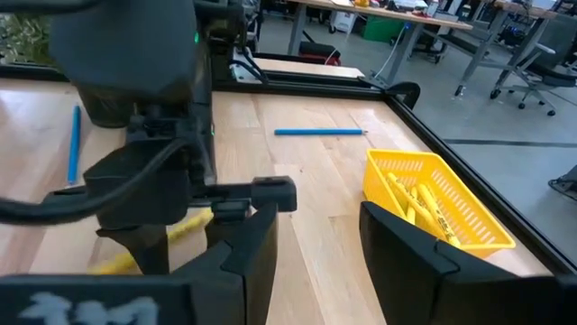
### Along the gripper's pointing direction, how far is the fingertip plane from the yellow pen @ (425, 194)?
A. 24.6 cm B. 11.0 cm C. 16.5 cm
A. 24.6 cm

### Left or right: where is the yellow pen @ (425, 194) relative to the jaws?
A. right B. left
A. right

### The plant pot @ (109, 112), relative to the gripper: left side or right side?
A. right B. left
B. left

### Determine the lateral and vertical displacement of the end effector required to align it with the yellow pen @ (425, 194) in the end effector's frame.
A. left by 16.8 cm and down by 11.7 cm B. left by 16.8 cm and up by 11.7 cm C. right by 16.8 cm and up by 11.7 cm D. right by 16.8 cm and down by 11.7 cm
D. right by 16.8 cm and down by 11.7 cm

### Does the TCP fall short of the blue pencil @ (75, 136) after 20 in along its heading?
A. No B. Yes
A. No

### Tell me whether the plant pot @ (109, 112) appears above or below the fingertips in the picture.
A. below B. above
B. above

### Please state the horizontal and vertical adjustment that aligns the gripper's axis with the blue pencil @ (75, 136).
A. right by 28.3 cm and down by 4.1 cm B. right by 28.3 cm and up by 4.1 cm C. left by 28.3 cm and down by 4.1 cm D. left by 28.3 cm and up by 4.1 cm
C. left by 28.3 cm and down by 4.1 cm

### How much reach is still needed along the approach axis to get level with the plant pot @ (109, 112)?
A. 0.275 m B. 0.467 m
A. 0.275 m

